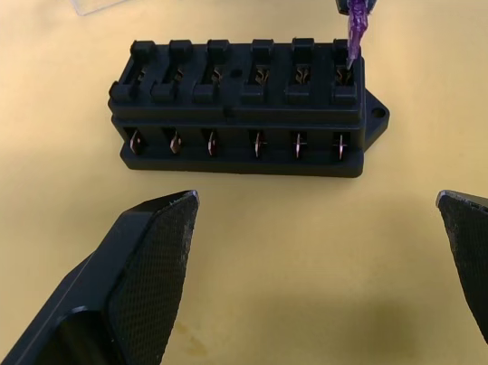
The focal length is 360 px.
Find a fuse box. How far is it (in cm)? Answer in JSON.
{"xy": [241, 111], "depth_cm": 12.2}
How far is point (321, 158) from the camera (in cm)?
13.0
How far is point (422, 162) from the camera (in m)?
0.135
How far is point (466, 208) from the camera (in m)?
0.086
